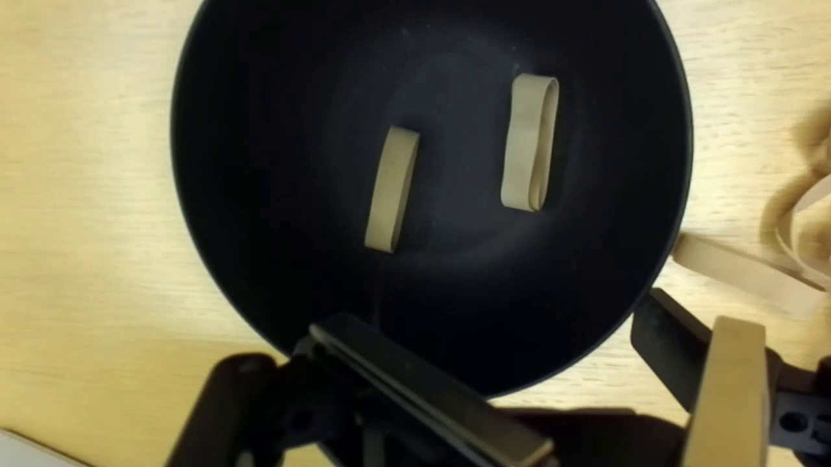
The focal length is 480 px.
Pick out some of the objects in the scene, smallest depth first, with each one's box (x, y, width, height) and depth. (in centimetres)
- beige rubber band: [501, 74, 59, 137], 18.4 cm
- beige rubber band: [673, 176, 158, 139], 19.4 cm
- black bowl: [172, 0, 520, 395], 20.2 cm
- beige rubber band: [364, 126, 55, 127], 20.6 cm

